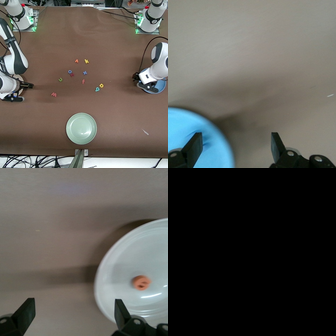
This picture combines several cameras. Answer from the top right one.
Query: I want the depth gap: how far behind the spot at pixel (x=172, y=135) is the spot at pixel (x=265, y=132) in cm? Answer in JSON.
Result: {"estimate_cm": 3.6}
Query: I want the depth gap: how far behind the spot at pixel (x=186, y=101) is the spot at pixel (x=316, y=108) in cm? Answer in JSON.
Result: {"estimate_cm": 4.4}
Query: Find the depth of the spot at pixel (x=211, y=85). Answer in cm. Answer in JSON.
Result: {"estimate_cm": 21.3}
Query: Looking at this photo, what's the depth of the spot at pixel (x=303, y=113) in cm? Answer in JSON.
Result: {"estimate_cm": 24.9}
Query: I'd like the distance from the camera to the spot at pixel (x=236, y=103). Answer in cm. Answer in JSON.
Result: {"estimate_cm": 22.4}
